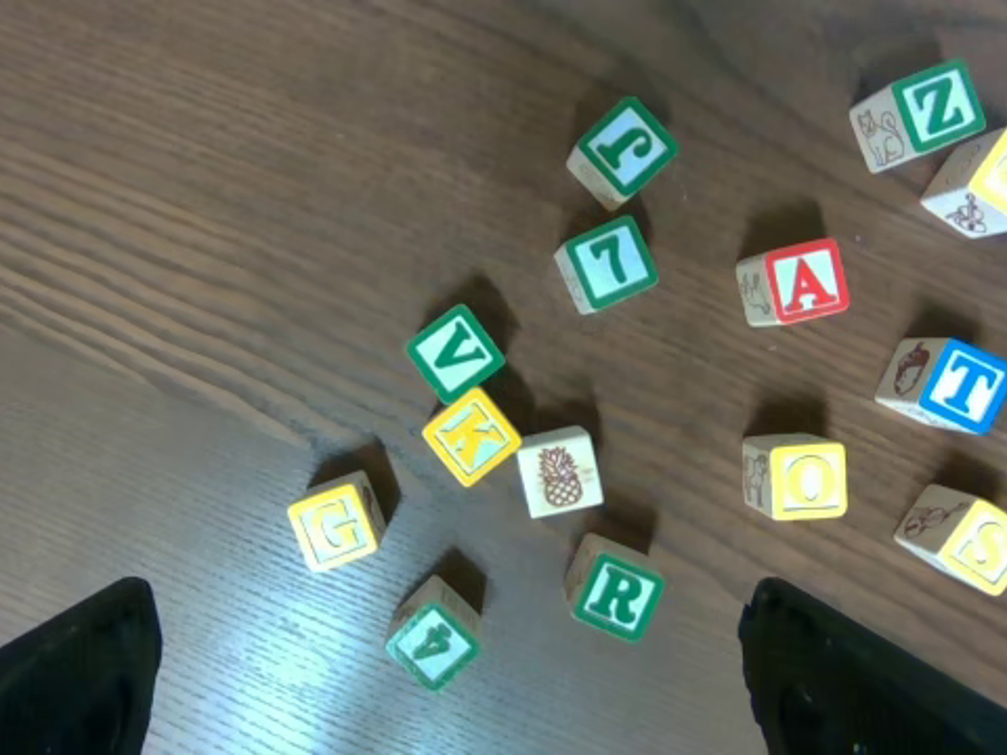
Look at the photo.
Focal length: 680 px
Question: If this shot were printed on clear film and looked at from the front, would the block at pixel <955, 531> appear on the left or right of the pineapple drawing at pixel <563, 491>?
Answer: right

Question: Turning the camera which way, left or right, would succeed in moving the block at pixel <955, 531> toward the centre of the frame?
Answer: right

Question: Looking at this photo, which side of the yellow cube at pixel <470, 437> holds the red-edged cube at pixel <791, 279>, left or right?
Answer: right

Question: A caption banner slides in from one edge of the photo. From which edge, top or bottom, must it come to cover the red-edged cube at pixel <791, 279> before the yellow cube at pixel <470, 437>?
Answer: top

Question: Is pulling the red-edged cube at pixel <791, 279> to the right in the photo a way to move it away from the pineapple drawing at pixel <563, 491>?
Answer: yes

